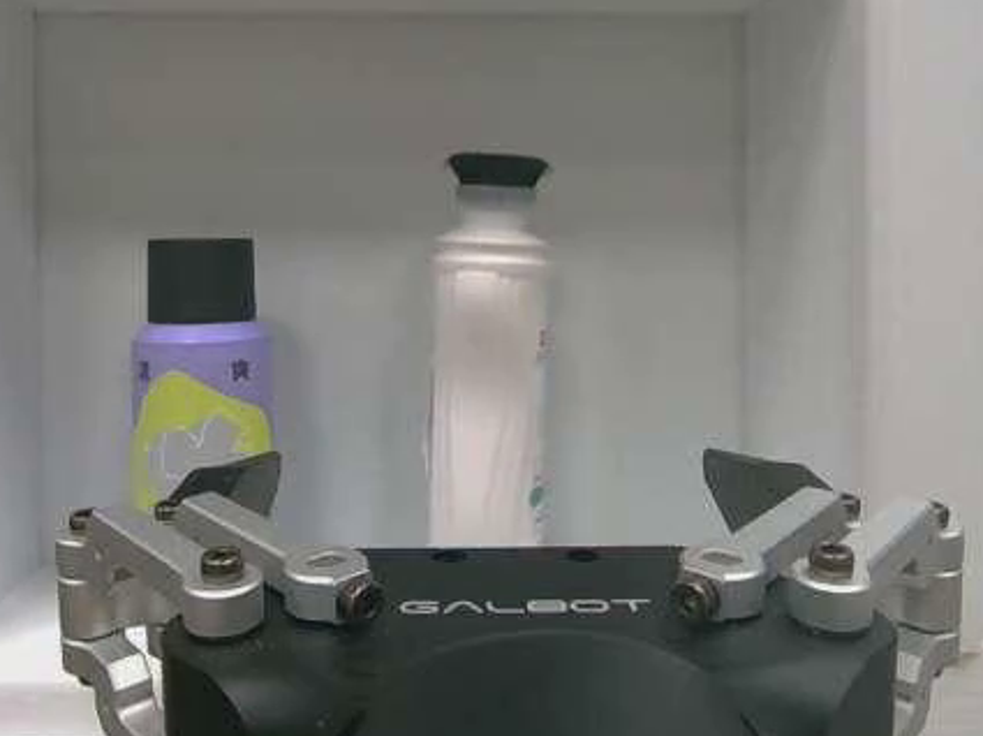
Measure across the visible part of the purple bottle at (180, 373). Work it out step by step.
Actual span ≈ 4.1 cm
Edges: (132, 373), (269, 373)
Span in pixels = 269 - 132 = 137 px
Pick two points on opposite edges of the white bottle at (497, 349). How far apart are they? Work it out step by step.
Actual span ≈ 3.5 cm
Edges: (434, 349), (545, 350)
Span in pixels = √((545 - 434)² + (350 - 349)²) = 111 px
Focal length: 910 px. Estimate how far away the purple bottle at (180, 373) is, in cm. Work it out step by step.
Distance from the camera = focal length × actual span / span in pixels = 910 × 4.1 / 137 = 27.2 cm
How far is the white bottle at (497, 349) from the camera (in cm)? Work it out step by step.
Distance from the camera = focal length × actual span / span in pixels = 910 × 3.5 / 111 = 28.7 cm
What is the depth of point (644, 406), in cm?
34.7
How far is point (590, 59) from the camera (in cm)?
34.8
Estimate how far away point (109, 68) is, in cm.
34.1
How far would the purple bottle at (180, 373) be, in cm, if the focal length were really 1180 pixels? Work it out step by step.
Distance from the camera = focal length × actual span / span in pixels = 1180 × 4.1 / 137 = 35.3 cm
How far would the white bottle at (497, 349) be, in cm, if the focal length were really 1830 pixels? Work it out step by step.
Distance from the camera = focal length × actual span / span in pixels = 1830 × 3.5 / 111 = 57.7 cm
